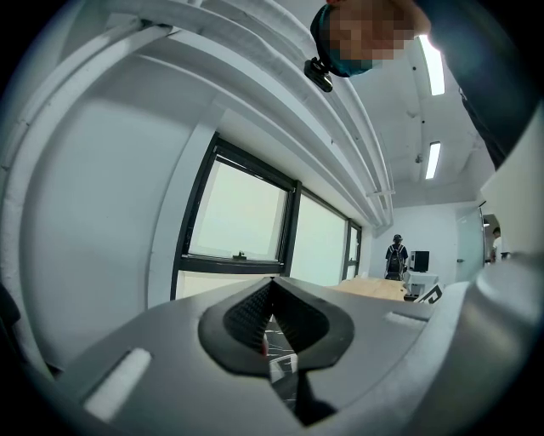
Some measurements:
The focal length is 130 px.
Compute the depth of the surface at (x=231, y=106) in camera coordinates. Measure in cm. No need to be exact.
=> 61
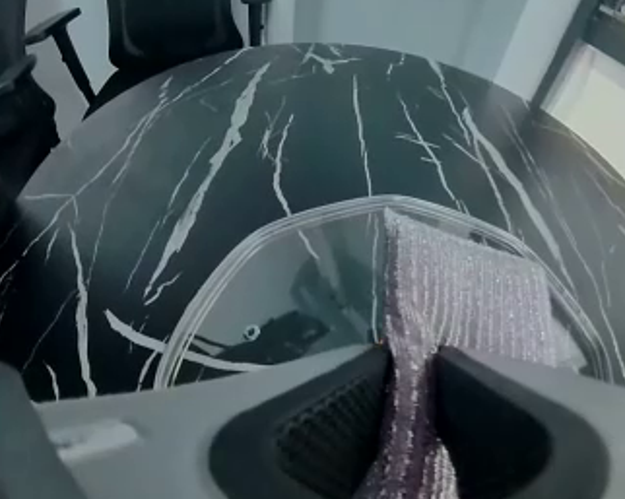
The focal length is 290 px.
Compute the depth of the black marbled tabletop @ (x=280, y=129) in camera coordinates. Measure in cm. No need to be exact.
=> 32
